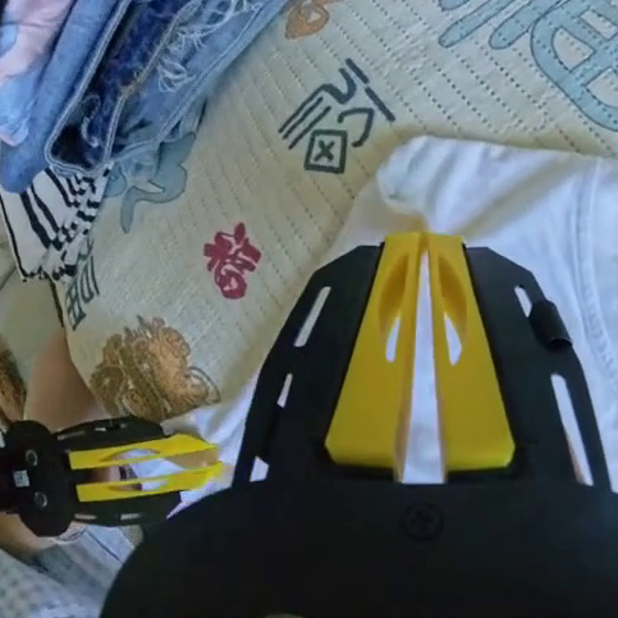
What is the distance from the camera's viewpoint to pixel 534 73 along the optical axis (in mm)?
115

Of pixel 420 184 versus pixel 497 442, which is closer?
pixel 497 442

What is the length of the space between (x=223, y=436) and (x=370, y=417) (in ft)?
0.64

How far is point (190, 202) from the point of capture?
0.23 metres

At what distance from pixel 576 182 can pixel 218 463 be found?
27.2cm

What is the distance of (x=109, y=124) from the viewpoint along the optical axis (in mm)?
184

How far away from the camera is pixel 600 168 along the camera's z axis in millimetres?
106

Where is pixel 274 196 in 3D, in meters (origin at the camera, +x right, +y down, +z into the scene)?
(-0.021, -0.061, 0.195)

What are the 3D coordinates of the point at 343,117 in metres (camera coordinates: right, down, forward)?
(0.014, -0.097, 0.166)

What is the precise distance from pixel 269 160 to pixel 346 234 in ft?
0.21

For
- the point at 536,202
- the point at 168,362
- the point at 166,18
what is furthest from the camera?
the point at 168,362

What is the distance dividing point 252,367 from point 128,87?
175mm

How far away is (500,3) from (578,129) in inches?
3.11

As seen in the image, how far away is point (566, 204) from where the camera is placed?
11.7cm

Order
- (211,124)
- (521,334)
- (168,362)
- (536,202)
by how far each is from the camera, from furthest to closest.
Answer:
(168,362)
(211,124)
(536,202)
(521,334)

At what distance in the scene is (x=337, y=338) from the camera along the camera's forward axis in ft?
0.27

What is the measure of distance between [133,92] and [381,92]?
142mm

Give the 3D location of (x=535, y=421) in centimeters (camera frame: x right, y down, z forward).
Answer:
(4.1, 2.3, 5.8)

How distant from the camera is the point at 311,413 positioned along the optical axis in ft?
0.24

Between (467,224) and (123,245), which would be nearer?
(467,224)

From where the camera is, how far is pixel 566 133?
0.371 ft

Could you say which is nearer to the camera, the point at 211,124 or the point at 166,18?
the point at 166,18

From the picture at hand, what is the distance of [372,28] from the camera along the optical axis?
15.1 centimetres
